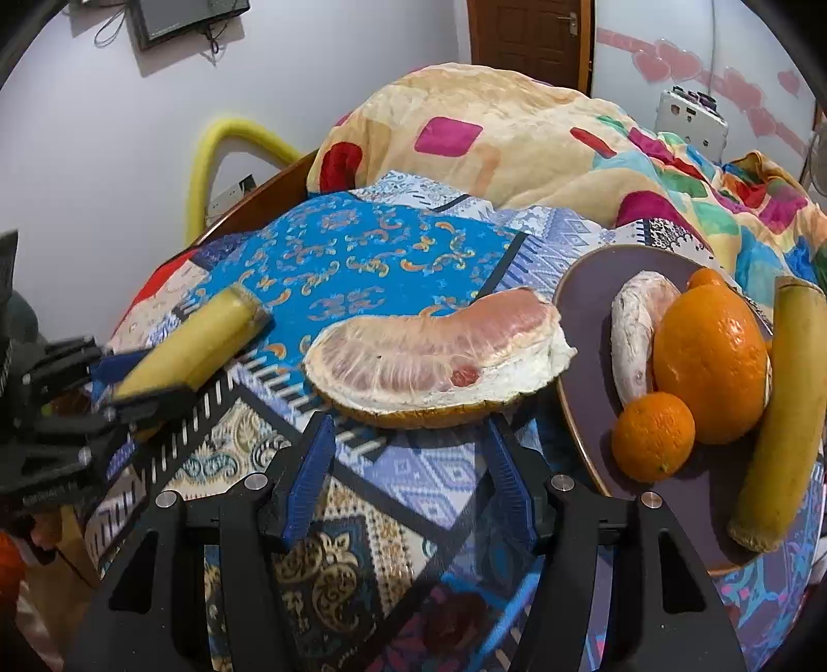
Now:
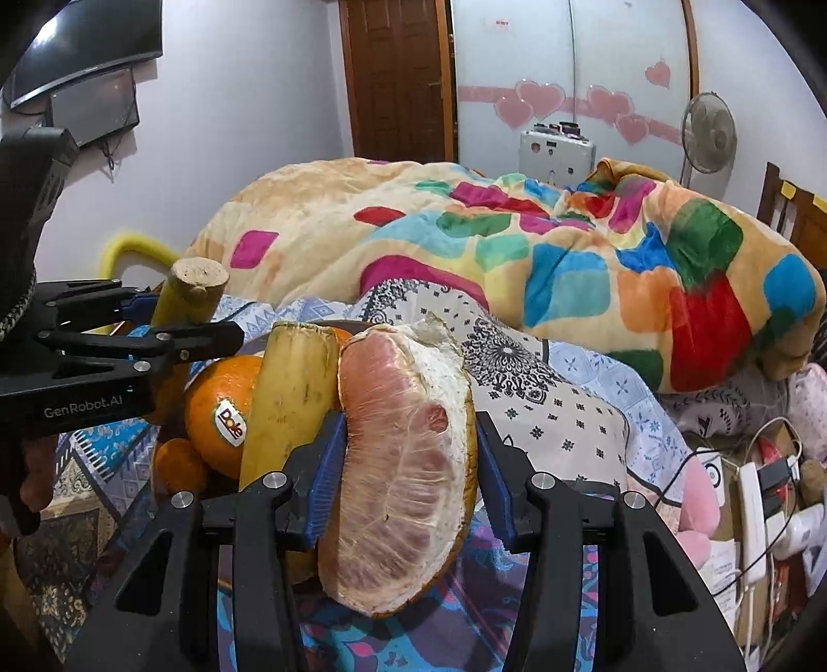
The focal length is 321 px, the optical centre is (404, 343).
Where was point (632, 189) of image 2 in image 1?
[785, 196]
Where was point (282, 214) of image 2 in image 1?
[475, 108]
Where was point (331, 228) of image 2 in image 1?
[552, 138]
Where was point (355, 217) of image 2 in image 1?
[572, 134]
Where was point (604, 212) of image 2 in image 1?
[752, 203]
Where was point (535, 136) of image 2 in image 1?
[676, 99]
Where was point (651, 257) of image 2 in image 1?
[803, 270]
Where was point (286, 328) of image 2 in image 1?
[814, 296]
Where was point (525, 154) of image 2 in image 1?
[664, 112]
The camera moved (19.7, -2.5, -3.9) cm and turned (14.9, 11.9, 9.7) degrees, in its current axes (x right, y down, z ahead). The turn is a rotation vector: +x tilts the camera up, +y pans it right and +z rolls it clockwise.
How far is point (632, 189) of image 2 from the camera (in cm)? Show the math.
In image 1: (785, 196)
Lens distortion: too large to triangulate
Depth by eye ≈ 50.4 cm
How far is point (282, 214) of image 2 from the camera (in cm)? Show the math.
In image 1: (475, 108)
Lens distortion: too large to triangulate
Depth by eye ≈ 54.6 cm
